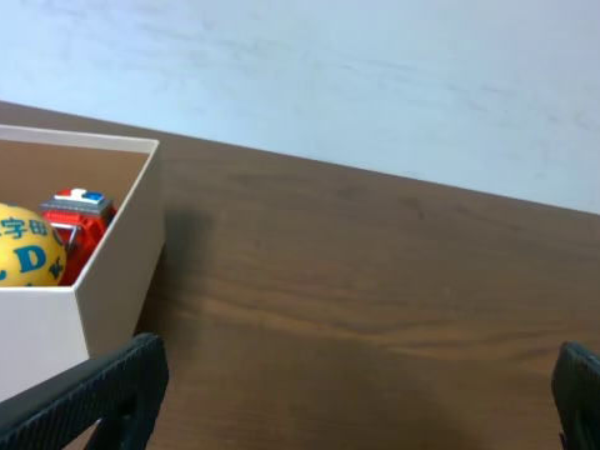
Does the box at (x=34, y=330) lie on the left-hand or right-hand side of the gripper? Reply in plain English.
Left, as far as I can tell.
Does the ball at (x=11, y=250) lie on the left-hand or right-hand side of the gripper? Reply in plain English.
Left, as far as I can tell.
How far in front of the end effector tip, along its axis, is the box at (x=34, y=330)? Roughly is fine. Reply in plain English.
0.08 m more.
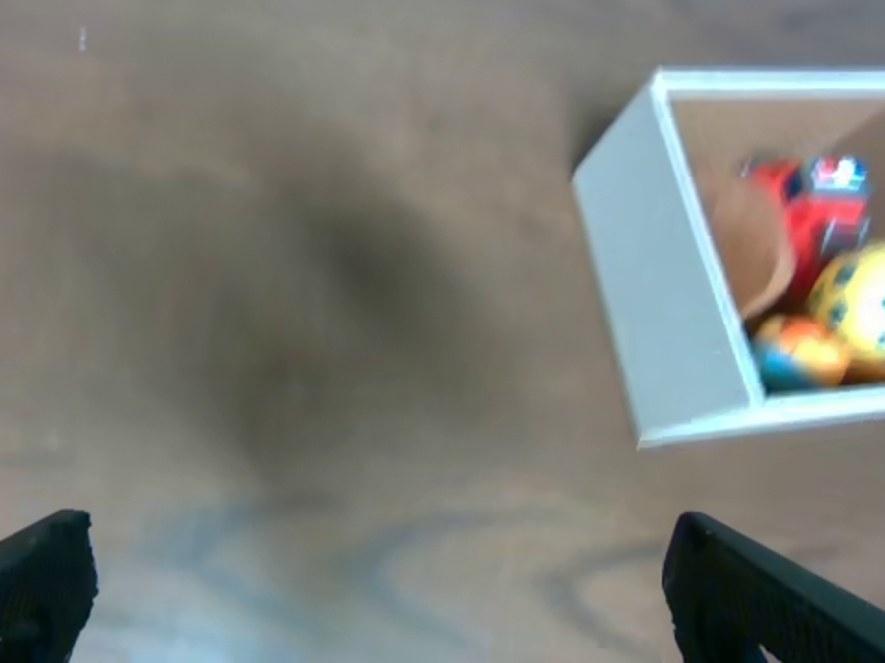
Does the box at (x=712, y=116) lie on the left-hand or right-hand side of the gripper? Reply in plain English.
Right, as far as I can tell.
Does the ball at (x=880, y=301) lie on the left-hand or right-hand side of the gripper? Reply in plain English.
Right, as far as I can tell.
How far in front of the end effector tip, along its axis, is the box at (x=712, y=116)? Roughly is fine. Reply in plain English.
0.32 m more.
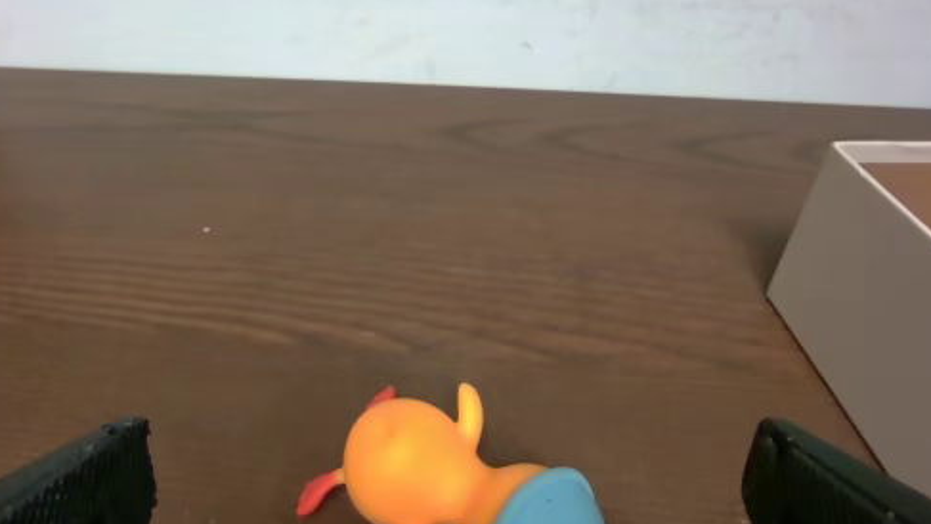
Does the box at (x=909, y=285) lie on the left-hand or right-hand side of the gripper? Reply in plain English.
Right, as far as I can tell.
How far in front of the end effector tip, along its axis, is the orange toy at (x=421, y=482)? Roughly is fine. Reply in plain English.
0.09 m more.
